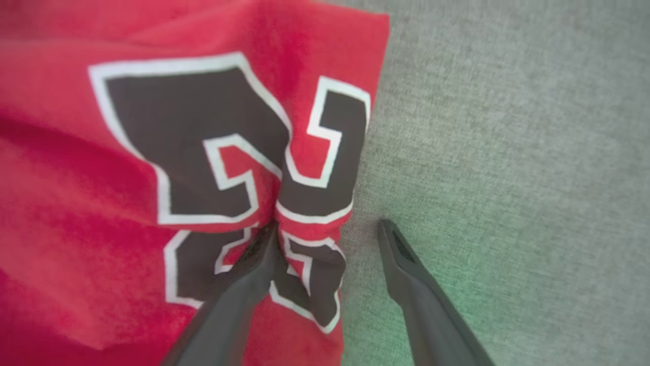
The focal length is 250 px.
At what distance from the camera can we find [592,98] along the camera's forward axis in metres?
0.084

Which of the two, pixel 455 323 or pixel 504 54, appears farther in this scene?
pixel 504 54

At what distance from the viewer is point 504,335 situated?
9.4 cm

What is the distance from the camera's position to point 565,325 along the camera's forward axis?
0.301ft

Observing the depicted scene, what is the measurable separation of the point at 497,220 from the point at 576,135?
0.132 feet

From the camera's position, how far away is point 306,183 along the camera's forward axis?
0.074 metres

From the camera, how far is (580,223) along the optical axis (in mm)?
87

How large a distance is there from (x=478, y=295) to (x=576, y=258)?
0.038 metres

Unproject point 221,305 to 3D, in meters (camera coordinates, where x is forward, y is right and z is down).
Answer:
(0.067, -0.028, 0.033)

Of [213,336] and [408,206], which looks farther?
[408,206]

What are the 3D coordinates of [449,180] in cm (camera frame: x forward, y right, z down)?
(8.8, 4.3, -0.1)

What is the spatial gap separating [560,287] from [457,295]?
39mm

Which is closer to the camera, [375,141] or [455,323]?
[455,323]

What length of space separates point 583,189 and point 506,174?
29mm

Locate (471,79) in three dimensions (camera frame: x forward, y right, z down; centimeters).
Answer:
(8.5, 5.0, -3.5)

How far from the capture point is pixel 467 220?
0.089 meters

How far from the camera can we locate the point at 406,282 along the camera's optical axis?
0.073m

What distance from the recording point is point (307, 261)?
0.273ft

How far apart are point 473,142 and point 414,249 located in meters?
0.043

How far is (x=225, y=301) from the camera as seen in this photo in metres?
0.068
